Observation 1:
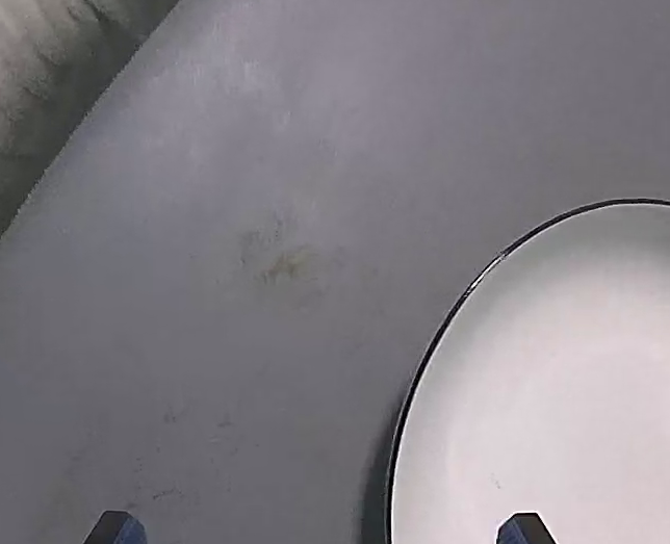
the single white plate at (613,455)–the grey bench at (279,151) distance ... 14.8 cm
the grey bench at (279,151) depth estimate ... 19.9 cm
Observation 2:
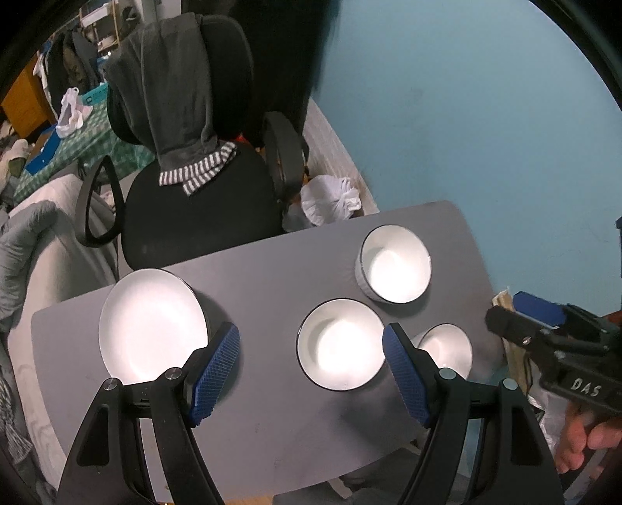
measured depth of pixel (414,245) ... 32.8 cm
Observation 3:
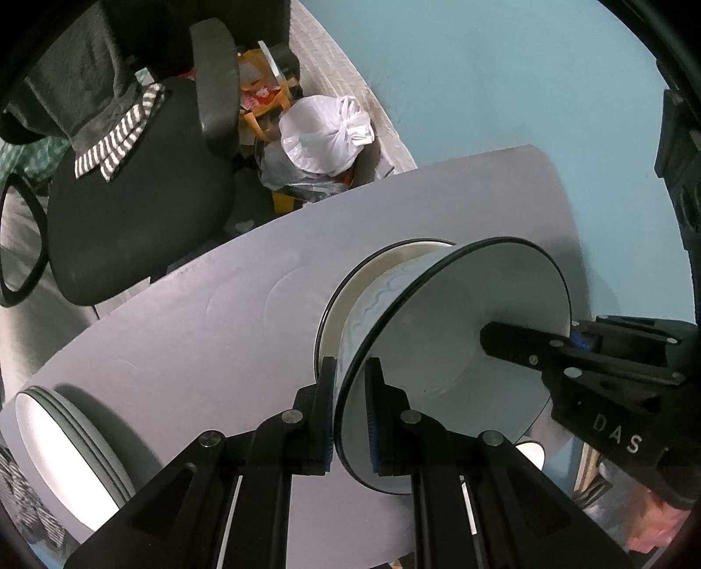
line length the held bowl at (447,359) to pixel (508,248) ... 6.4 cm
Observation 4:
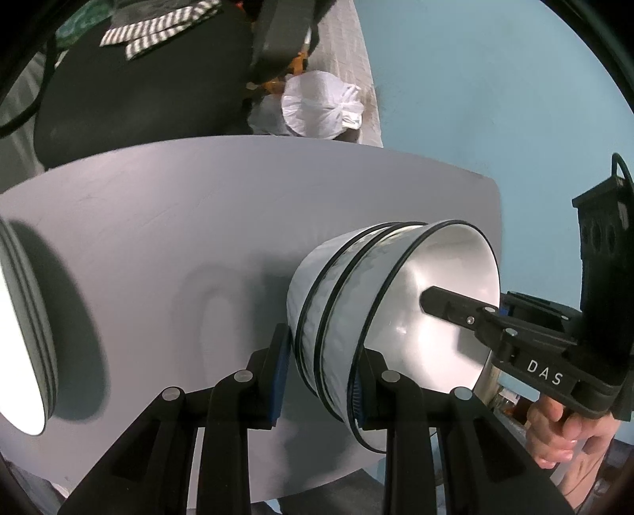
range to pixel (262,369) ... 8.3 cm
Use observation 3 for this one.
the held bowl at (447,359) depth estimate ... 13.1 cm
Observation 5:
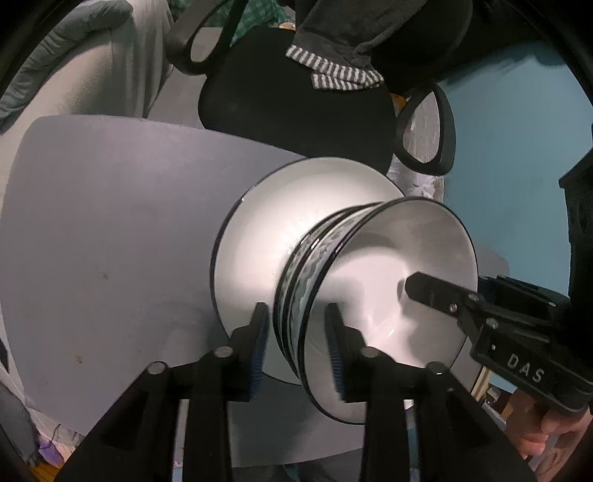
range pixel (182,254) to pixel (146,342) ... 8.7 cm
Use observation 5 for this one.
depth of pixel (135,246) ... 15.0 cm
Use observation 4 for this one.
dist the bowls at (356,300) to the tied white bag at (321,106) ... 56.1 cm
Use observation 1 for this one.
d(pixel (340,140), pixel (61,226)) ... 9.2 cm
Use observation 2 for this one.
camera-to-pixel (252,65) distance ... 43.6 cm
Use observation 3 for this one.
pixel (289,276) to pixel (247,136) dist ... 61.3 cm
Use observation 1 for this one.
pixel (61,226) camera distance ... 18.6 cm
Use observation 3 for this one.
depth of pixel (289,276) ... 16.9 cm
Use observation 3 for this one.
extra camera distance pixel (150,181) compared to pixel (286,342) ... 15.9 cm
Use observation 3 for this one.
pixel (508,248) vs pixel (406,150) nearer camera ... Pixel (508,248)
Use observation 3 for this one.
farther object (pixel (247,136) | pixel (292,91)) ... Pixel (292,91)
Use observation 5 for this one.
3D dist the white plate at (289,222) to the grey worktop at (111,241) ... 14.8 cm
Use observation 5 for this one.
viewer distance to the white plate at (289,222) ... 15.5 cm
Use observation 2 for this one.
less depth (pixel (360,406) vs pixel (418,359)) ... Pixel (418,359)
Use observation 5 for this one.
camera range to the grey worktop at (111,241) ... 14.1 cm
